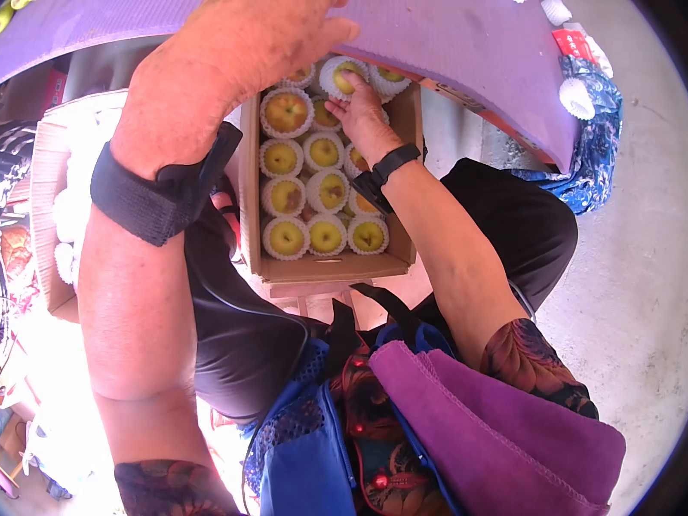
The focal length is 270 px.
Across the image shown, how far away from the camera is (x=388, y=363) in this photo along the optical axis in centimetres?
19.3

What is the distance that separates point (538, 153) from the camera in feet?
1.064

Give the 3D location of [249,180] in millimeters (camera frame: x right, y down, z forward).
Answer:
(-136, -113, 355)

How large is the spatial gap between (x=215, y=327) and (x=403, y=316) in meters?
0.275

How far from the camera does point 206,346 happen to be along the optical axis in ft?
0.631

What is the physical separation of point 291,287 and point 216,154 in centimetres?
52.9

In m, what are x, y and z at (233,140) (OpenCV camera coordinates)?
(-0.070, -0.076, 0.147)

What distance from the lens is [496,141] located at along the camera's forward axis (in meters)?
0.686

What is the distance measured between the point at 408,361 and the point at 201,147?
196mm

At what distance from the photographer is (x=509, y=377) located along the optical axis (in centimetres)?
16.5

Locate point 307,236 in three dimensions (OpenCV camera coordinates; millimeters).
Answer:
(-66, -40, 484)

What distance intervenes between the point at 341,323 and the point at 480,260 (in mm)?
183

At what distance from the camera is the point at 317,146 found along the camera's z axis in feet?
1.499

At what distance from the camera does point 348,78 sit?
32.7 centimetres

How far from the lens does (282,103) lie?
34.9 cm

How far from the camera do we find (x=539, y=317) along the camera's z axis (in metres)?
0.517

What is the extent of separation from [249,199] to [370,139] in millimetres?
191

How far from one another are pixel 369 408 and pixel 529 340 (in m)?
0.151
